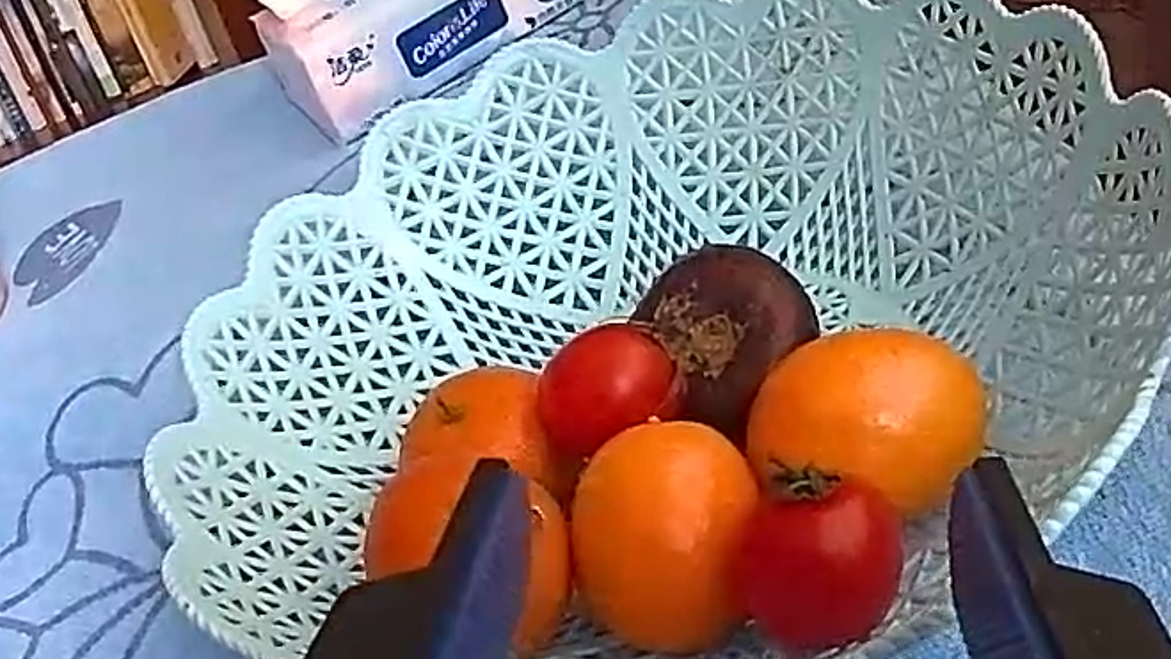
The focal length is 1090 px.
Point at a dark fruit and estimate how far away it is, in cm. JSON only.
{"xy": [727, 311], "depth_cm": 22.3}
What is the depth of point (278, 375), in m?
0.24
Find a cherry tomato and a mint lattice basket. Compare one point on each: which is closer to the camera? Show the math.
Cherry tomato: at (816, 560), depth ≈ 16.0 cm
Mint lattice basket: at (935, 151), depth ≈ 26.0 cm
Comparison: 16.0 < 26.0
Closer to the camera: cherry tomato
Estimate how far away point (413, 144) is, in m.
0.28
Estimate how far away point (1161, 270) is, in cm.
17.5
